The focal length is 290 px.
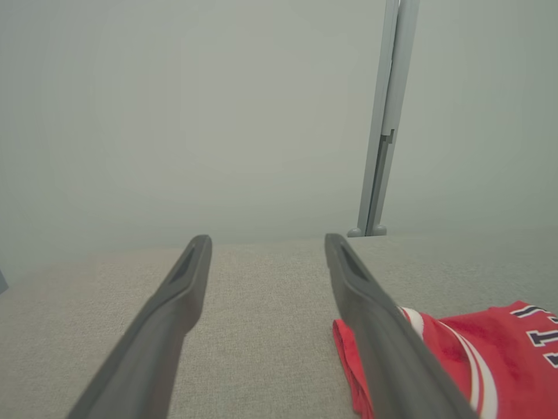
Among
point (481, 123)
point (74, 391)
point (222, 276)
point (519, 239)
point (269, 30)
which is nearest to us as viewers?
point (74, 391)

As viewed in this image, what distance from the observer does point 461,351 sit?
215 millimetres

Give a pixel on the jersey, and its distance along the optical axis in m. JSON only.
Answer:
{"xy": [512, 361], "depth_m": 0.205}

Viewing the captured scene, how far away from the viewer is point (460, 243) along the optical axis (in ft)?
1.509

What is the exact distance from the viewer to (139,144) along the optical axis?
61.7 cm

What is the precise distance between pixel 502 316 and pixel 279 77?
22.36 inches

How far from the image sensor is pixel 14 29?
499 mm

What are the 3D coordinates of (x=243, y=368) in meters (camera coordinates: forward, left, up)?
(0.241, 0.031, -0.139)

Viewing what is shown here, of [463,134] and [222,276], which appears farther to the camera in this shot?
[463,134]

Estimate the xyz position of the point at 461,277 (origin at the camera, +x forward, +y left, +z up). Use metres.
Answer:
(0.364, -0.236, -0.089)

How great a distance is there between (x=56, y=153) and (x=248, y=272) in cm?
52.3

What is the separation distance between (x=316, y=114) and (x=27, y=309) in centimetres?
61.7

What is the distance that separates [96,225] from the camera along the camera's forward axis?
0.663 meters

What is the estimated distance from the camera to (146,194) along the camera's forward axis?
65.9 centimetres

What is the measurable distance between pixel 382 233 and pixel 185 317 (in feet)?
2.627

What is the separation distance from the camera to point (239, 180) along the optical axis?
2.253 ft

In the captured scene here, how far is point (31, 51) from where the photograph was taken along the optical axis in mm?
518

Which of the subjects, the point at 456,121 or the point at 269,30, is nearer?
the point at 269,30
